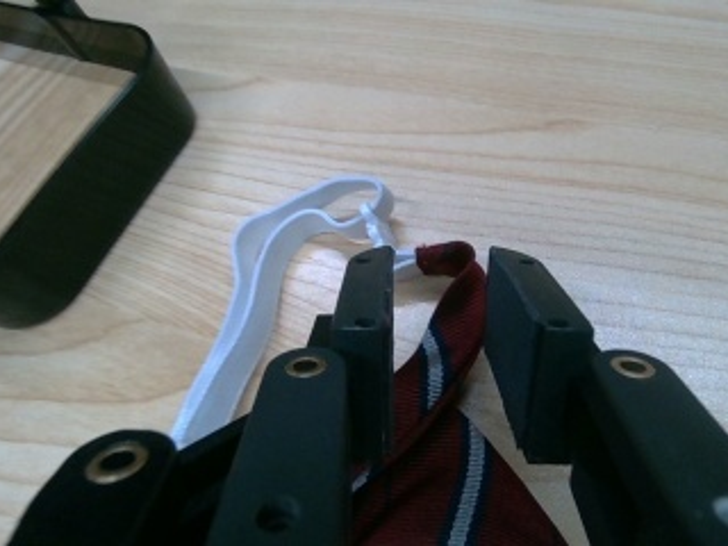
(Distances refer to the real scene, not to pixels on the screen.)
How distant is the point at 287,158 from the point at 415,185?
4.5 centimetres

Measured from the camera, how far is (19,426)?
141 mm

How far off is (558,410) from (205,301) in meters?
0.105

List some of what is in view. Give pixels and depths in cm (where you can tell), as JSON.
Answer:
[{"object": "white strap", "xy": [260, 267], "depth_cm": 13.9}, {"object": "striped tie", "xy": [447, 376]}]

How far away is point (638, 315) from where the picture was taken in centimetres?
11.9

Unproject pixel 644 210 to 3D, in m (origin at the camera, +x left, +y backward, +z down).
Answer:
(-0.078, -0.131, -0.017)

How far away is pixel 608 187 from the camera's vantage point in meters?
0.136

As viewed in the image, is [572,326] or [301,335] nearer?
[572,326]

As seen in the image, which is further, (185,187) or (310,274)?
(185,187)

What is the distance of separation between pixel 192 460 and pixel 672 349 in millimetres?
108

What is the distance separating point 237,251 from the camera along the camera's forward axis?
14.5 cm

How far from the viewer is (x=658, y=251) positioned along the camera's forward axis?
0.411 feet

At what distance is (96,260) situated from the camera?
15.8 centimetres

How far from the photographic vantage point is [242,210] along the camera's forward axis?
15.9cm

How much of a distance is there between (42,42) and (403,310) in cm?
17.8

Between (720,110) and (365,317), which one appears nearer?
(365,317)

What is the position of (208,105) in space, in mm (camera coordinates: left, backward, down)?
(56, -183, -61)

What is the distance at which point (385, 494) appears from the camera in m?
0.091
